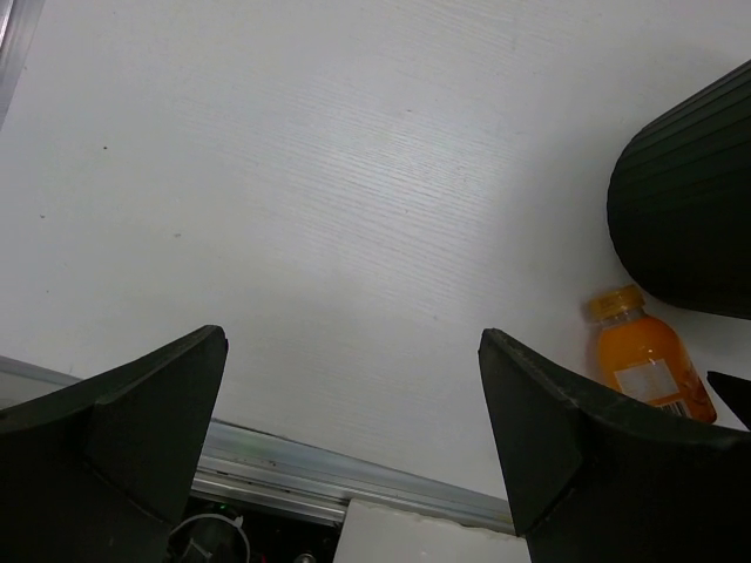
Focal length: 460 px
Give the straight-line distance between the stubby orange plastic bottle and the tool tip. In inches, please.
12.0 inches
